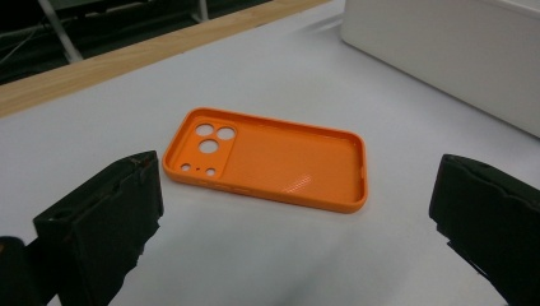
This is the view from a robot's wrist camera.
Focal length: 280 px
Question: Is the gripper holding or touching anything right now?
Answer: No, the gripper's jaws are open and not holding anything.

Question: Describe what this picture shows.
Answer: An orange phone case lies on a white table between the two open black jaws of a gripper, with a white box-like object behind it to the right.

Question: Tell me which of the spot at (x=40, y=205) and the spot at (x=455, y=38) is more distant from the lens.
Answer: the spot at (x=455, y=38)

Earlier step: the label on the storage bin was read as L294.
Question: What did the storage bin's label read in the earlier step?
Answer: L294

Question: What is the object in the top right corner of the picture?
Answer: It is a plain white box-like object, only partly in view.

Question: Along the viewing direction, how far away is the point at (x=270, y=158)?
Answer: 22.5 cm

